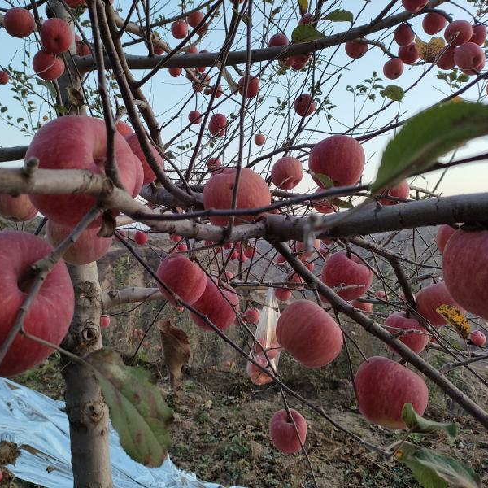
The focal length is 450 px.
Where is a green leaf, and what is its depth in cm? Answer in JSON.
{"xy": [133, 407], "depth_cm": 24.5}
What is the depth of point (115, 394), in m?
0.243
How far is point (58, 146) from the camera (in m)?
0.290
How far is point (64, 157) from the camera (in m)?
0.288
